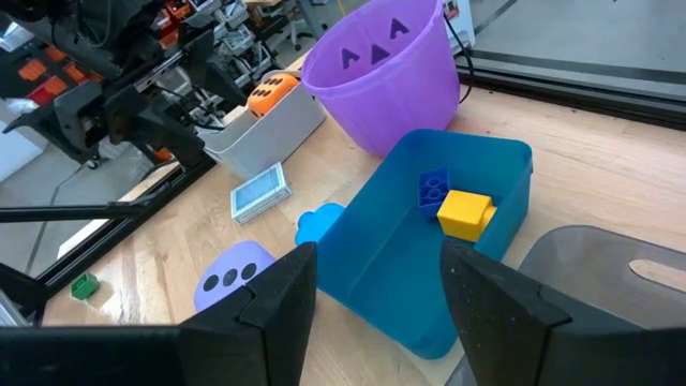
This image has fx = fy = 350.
**Depth ordering question: the spot at x=447, y=186 in front of the spot at x=134, y=310 relative to the camera? (yes/no)**
yes

**Compute the depth of the spot at x=588, y=269 in camera coordinates. Reply in plain English.**
The depth at the spot at x=588, y=269 is 232 mm.

**checking depth order, the spot at x=565, y=36 or the spot at x=192, y=270 nearer the camera? Reply in plain English.**
For the spot at x=565, y=36 versus the spot at x=192, y=270, closer to the camera is the spot at x=192, y=270.

**Estimate the camera's range to the spot at x=541, y=45. Reply in plain English.**
The spot at x=541, y=45 lies at roughly 1857 mm from the camera.

**What depth would a depth sensor at the camera report for the spot at x=58, y=56? Reply in plain English.**
The depth of the spot at x=58, y=56 is 2017 mm.

